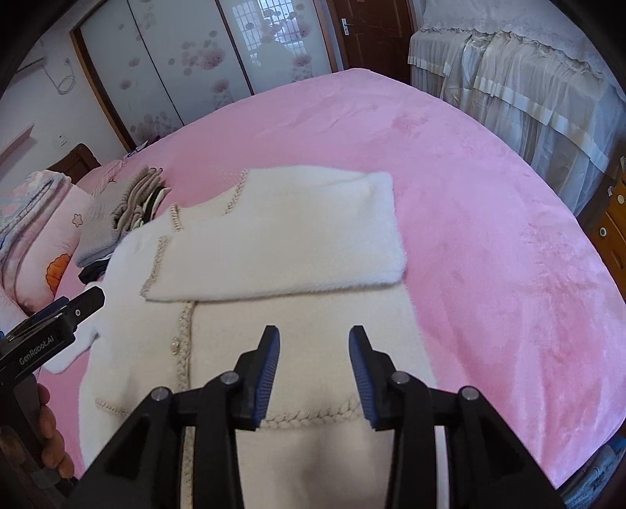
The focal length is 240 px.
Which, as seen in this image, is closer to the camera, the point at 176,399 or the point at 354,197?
the point at 176,399

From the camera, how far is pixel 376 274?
242 mm

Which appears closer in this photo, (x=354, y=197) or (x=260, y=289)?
(x=260, y=289)

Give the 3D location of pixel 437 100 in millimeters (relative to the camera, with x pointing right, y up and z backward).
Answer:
(370, 506, -509)

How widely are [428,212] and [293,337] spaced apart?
0.751 feet

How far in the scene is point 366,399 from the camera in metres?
0.076

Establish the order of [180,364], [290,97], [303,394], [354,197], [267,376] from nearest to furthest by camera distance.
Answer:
[267,376], [303,394], [180,364], [354,197], [290,97]

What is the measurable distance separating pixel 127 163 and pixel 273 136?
133.2 cm

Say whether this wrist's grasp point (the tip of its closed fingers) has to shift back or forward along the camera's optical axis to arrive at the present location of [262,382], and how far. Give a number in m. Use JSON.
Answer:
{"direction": "back", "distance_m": 0.051}

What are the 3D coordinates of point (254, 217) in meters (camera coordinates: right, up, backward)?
(-0.089, 0.079, -0.349)

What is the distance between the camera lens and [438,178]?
315 mm

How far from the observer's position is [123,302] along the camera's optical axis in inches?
12.65

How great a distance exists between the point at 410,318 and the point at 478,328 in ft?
0.244

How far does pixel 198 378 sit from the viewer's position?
22.0 cm

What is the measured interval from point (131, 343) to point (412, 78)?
2.088 metres

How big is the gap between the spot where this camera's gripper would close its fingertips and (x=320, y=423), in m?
0.103

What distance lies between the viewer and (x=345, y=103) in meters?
0.616

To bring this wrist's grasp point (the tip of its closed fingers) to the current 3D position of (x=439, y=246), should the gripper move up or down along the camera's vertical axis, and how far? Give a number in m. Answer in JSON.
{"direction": "up", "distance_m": 0.063}

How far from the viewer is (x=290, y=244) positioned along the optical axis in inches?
11.73

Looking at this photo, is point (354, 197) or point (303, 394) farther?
point (354, 197)

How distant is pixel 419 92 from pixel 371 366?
2.778 feet

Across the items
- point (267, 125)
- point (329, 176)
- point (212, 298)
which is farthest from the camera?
point (267, 125)

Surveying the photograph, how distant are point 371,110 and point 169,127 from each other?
2.046 metres

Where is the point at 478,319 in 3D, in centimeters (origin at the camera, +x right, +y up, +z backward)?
(16.5, -4.9, -19.5)

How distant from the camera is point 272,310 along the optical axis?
0.252 m

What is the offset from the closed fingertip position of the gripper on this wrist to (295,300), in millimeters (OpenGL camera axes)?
(-20, 4, -124)

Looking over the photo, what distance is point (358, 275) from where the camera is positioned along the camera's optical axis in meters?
0.246
